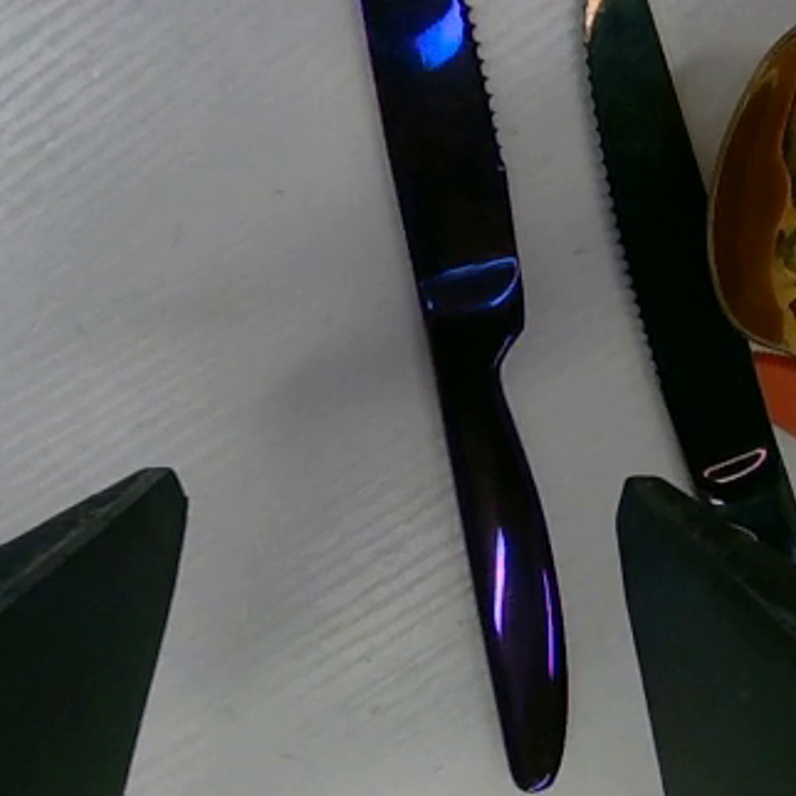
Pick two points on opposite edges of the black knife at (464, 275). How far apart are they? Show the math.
Real size: about 1.9 cm
Opposite edges: (416, 285), (518, 265)
Apparent size = sqrt((518 - 416)^2 + (285 - 265)^2) = 104 px
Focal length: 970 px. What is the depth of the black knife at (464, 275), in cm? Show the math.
Distance from the camera = focal length * real size / apparent size = 970 * 1.9 / 104 = 17.7 cm
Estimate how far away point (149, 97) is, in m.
0.163
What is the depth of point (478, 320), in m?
0.179
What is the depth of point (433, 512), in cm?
19.1
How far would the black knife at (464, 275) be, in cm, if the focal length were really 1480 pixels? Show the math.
Distance from the camera = focal length * real size / apparent size = 1480 * 1.9 / 104 = 27.0 cm
